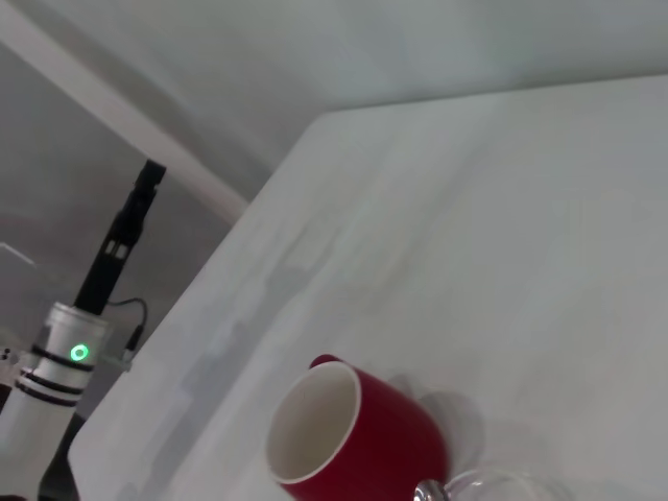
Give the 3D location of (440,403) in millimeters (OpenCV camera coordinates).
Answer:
(65, 99, 416)

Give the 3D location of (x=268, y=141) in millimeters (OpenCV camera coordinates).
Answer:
(-142, -216, 1236)

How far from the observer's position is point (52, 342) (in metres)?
0.522

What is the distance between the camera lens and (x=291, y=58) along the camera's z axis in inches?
34.19

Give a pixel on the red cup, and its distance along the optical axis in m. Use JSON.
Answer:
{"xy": [356, 439], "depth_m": 0.332}

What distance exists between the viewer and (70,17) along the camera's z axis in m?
1.305

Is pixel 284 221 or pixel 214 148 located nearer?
pixel 284 221

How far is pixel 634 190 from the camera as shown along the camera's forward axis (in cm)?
41.3

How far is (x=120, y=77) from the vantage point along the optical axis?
1.479 m

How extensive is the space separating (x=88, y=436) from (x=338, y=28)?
576 millimetres

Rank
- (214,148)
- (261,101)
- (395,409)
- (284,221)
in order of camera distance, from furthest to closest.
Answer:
(214,148) > (261,101) > (284,221) > (395,409)

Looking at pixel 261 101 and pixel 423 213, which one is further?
pixel 261 101

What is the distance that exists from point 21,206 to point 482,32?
1.364 meters

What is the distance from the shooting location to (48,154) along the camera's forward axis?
5.144ft

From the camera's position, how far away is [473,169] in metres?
0.551

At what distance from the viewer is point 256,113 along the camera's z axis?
44.77 inches

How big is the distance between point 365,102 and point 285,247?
0.828 feet

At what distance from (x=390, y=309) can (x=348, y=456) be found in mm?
196
